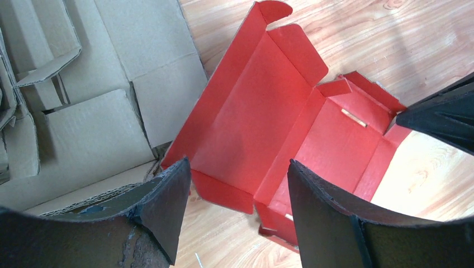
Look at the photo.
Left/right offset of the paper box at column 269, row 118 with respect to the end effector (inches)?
1 inch to the right, roughly.

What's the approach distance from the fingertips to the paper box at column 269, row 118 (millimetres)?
About 67 millimetres, forward only.

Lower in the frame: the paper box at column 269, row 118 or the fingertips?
The fingertips are lower in the frame.

